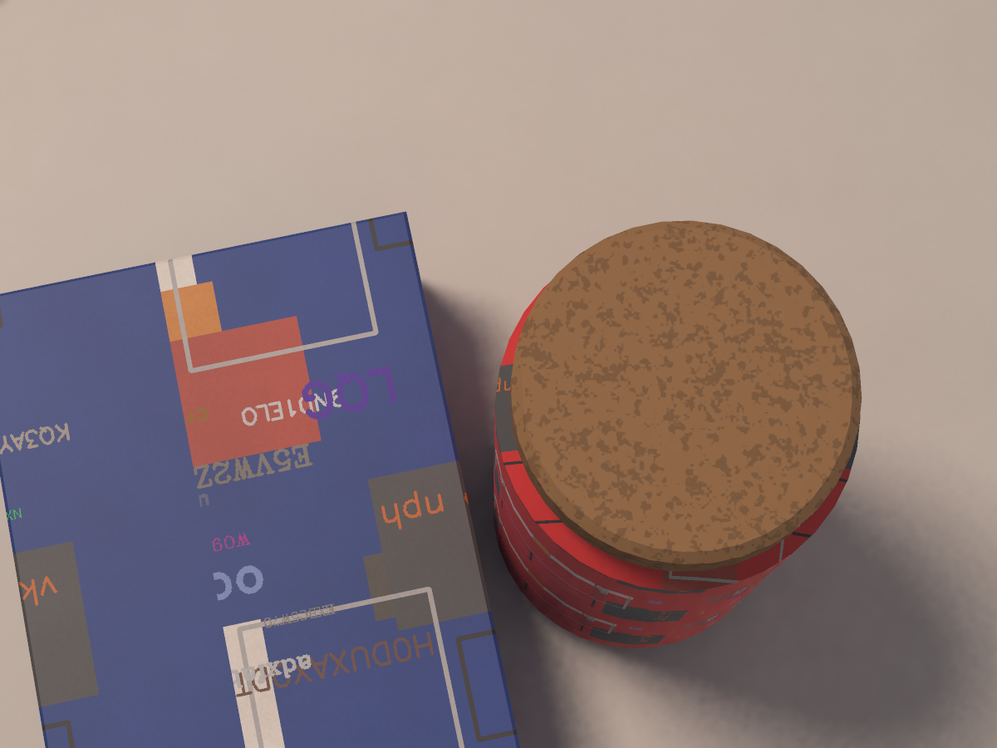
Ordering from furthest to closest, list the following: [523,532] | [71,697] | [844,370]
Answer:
[71,697], [523,532], [844,370]

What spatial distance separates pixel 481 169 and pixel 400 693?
15.2cm

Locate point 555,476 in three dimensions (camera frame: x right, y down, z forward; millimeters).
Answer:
(10, 19, 388)

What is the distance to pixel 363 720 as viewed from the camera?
0.469 meters

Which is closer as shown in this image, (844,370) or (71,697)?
(844,370)

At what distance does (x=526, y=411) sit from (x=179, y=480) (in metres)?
0.119

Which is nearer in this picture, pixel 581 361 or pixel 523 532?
pixel 581 361

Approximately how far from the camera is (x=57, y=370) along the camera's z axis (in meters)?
0.485

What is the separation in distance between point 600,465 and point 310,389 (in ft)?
0.375

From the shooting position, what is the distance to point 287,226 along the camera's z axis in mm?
554

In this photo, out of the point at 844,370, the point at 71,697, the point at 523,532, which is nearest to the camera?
the point at 844,370

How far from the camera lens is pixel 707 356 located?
1.288 feet

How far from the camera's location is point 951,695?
0.530 metres

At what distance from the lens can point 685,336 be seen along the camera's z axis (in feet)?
1.290

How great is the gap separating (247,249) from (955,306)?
185mm

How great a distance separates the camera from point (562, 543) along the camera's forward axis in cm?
40.5

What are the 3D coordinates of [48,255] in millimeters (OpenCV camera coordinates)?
(-116, -30, 552)

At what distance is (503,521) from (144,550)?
0.261ft

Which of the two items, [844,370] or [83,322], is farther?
[83,322]

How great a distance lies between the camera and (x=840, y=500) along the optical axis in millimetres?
540

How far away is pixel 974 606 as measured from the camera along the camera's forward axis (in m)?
0.535

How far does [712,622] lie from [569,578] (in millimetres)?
81

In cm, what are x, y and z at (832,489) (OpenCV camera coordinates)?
(6.0, 2.1, 38.9)
